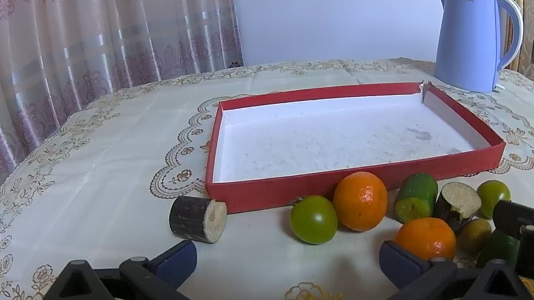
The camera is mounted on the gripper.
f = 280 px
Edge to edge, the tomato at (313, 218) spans 3.4 centimetres.
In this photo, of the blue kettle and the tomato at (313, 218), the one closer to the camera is the tomato.
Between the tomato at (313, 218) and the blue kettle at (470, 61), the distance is 51.3 centimetres.
